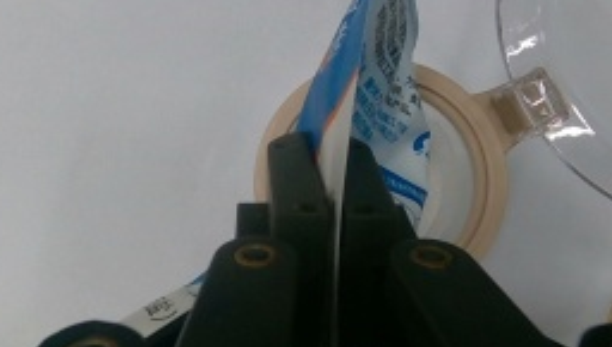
How far into the scene is the spot at x=247, y=154, counting from the camera? Roughly 26.1 centimetres.
If I'm looking through this camera, how far away is the spot at x=551, y=183? Roughly 26.3 centimetres.
Compute the norm of the vector from the spot at x=314, y=1 to the spot at x=551, y=183. Roughly 14.8 centimetres.
How much distance separates the camera from the spot at x=202, y=135? Roughly 26.1 centimetres.
Please report the distance between the lens and the spot at x=606, y=293. Roughly 26.0 centimetres.
Is it more than 20 centimetres from the camera to the spot at x=68, y=283? True or false? True.
